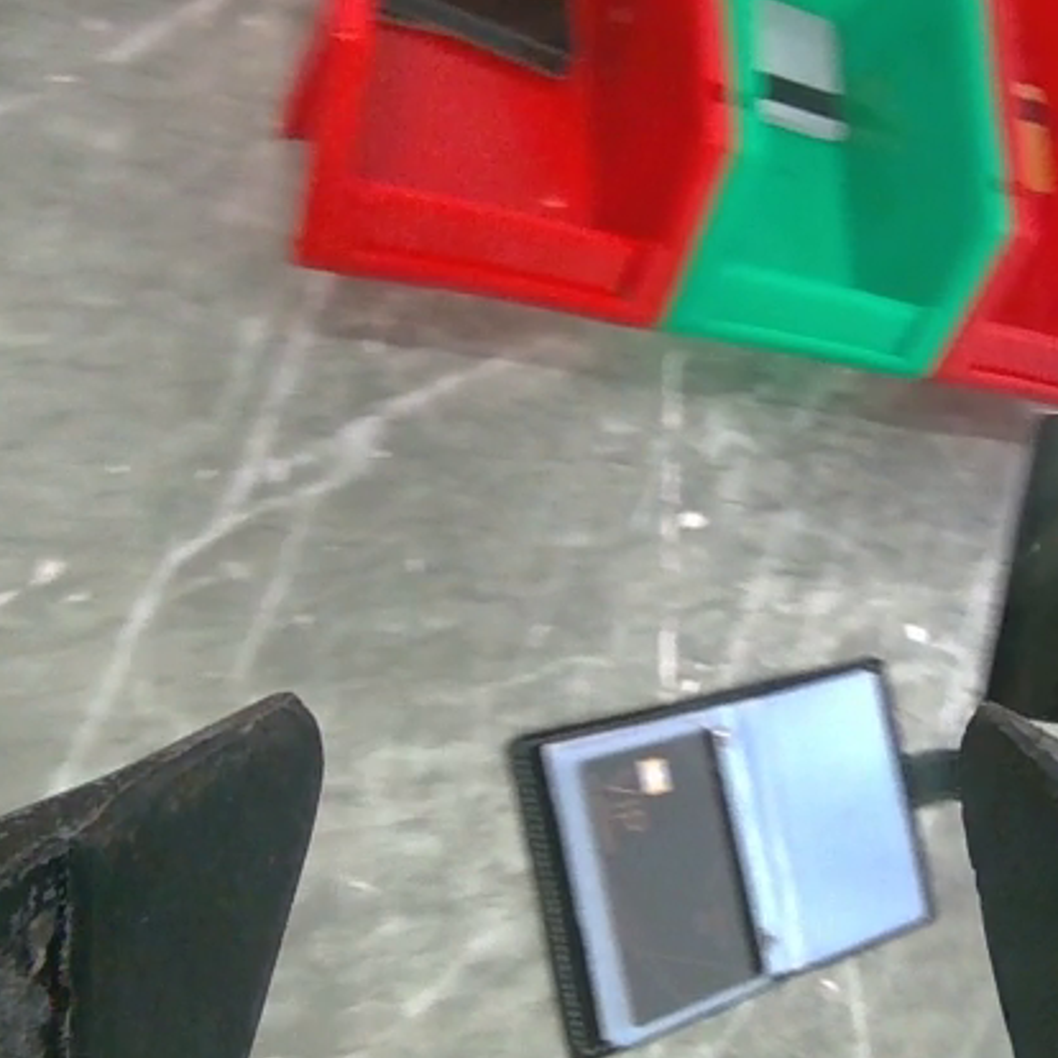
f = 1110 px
End to end, the black VIP credit card at x=655, y=798 spans about 8.5 centimeters.
